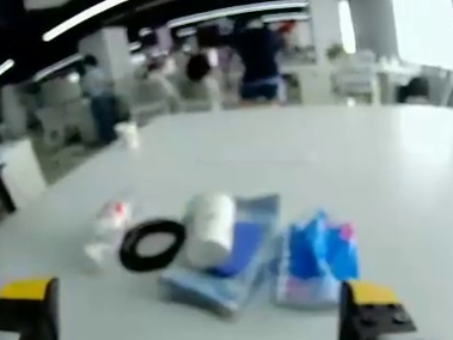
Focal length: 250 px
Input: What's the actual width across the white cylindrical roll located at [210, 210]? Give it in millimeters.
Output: I'd estimate 54 millimeters.
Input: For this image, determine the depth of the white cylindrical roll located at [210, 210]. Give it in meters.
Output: Looks like 0.318 meters.
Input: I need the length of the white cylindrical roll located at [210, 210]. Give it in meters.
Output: I'd put the white cylindrical roll located at [210, 210] at 0.099 meters.
